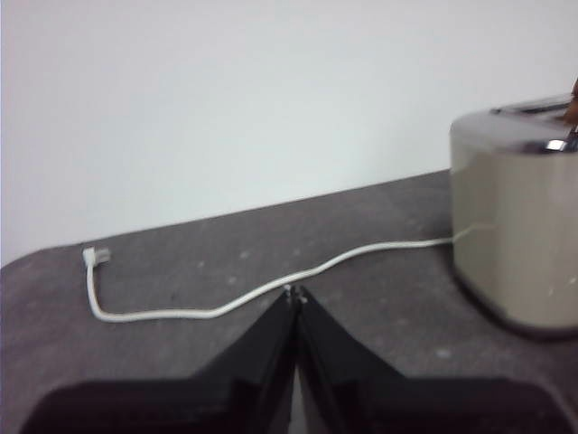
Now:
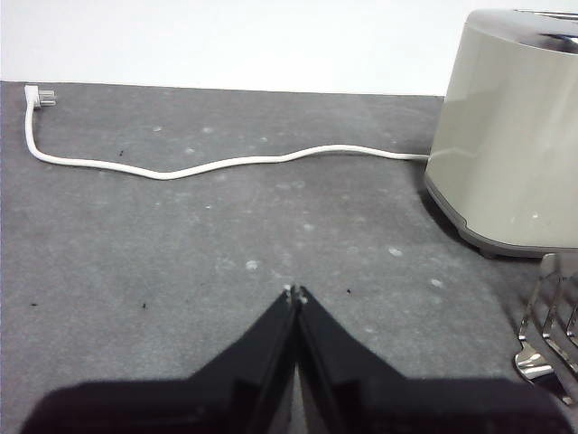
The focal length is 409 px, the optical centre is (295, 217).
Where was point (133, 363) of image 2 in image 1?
out of view
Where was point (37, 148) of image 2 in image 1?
[101, 308]
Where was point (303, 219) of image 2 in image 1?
hidden
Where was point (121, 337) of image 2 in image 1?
out of view
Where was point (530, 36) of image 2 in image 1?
[508, 146]
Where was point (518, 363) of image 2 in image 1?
out of view
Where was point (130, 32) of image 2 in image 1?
[165, 181]
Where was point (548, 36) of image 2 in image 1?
[524, 144]
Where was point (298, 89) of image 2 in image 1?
[319, 193]
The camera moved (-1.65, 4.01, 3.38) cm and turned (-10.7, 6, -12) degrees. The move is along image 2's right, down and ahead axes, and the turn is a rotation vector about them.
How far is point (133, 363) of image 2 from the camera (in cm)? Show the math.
Match in image 1: out of view, so can't triangulate
Depth by eye ≈ 24.5 cm
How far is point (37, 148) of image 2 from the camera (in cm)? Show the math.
Match in image 1: (101, 308)
Lens distortion: small
Corrected for the turn = (101, 308) rotated by (10.7, -6, 12) degrees = (42, 185)
Shift in y = 185 - 148 = 37 px
Pixels from centre = 185 - 217 = -32 px
Depth = (focal length × move down - pixels from centre × move ahead) / shift = (409 × 4.01 - (-32) × 3.38) / 37 = (1640.09 - (-108.16)) / 37 = 1748.25 / 37 = 47.2 cm
